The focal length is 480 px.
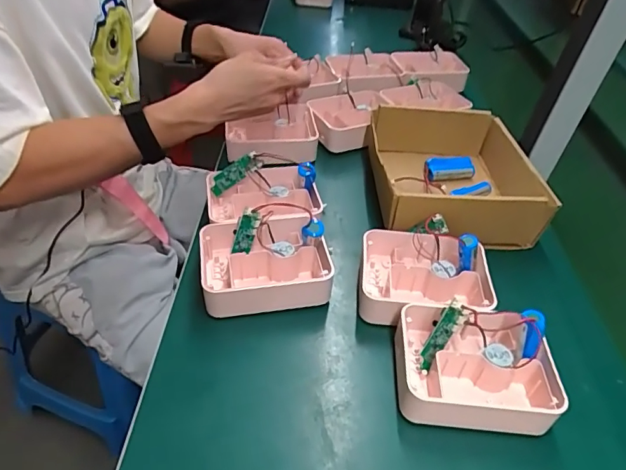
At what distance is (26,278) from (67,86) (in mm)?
287

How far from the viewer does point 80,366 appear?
1.063 m

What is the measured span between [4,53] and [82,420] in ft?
2.450

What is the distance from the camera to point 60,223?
0.659m

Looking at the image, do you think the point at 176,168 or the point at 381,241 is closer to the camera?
the point at 381,241

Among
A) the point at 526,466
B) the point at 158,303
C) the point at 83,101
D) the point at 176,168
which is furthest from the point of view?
the point at 176,168

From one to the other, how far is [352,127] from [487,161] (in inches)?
7.68

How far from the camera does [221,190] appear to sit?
0.579m

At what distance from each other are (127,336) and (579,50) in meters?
0.648

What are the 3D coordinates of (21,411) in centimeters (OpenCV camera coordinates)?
(-64.6, 39.0, 105.6)

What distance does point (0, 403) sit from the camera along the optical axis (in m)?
1.078

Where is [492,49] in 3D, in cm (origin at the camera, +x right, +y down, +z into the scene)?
(45.9, -47.5, 122.0)

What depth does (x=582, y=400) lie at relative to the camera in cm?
41.9

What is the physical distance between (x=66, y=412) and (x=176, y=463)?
0.730m

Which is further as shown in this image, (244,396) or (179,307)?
(179,307)

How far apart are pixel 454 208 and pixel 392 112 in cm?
21.4

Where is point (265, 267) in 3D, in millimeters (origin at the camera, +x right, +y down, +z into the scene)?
(-49, 33, 490)

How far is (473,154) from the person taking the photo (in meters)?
0.697

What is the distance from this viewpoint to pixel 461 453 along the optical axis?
15.08 inches

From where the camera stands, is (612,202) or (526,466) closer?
(526,466)

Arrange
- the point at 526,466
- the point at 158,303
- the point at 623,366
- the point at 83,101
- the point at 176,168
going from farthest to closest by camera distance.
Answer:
the point at 176,168 → the point at 158,303 → the point at 83,101 → the point at 623,366 → the point at 526,466

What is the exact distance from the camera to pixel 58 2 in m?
0.518

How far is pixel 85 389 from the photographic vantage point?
1.056 m
